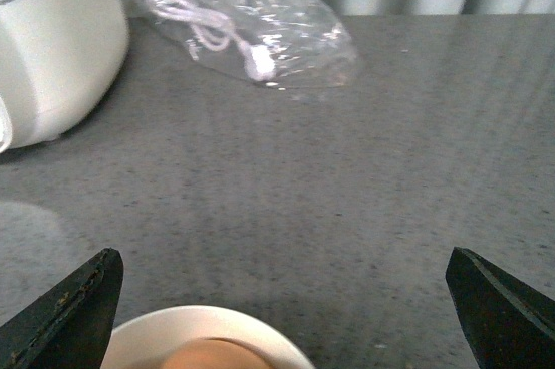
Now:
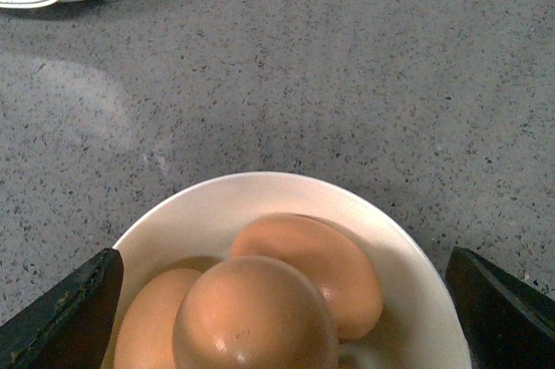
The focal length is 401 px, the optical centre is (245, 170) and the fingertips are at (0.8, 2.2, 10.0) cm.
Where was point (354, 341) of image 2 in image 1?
out of view
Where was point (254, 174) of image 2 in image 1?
[173, 310]
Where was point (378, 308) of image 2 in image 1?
out of view
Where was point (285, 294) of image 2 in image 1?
out of view
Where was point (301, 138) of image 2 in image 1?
[221, 261]
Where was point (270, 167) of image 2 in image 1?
[195, 291]
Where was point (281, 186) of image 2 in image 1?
[199, 316]
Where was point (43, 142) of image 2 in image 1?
out of view
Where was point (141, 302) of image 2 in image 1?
out of view
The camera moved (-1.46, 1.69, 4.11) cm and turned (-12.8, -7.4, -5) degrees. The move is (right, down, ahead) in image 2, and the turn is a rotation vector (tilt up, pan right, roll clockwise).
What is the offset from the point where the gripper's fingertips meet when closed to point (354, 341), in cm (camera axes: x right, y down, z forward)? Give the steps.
Same point in image 1: out of view, so can't triangulate
Estimated depth: about 13.8 cm
Right of the camera = (x - centre x) * depth / focal length = (354 - 245) * 13.8 / 401 = 3.8 cm
Down from the camera = (y - centre y) * depth / focal length = (341 - 170) * 13.8 / 401 = 5.9 cm
Offset = (right, down, depth) - fingertips = (3.8, 5.9, 13.8) - (0.8, 2.2, 10.0) = (3.0, 3.7, 3.8) cm
Between the fingers? no
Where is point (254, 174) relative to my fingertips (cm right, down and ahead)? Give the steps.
Same point in image 1: (173, 310)
Lens distortion: small
Corrected for the turn = (173, 310) rotated by (12.8, 7.4, 5) degrees = (220, 210)
Parallax in y = 210 - 174 = 36 px
Pixels from centre = 210 - 170 = 40 px
Depth = (focal length * move down - pixels from centre * move ahead) / parallax = (401 * 1.69 - 40 * 4.11) / 36 = (677.69 - 164.4) / 36 = 513.29 / 36 = 14.3 cm
Right of the camera = (x - centre x) * depth / focal length = (254 - 245) * 14.3 / 401 = 0.3 cm
Down from the camera = (y - centre y) * depth / focal length = (174 - 170) * 14.3 / 401 = 0.1 cm
Offset = (right, down, depth) - fingertips = (0.3, 0.1, 14.3) - (0.8, 2.2, 10.0) = (-0.5, -2.1, 4.3) cm
Between the fingers? no
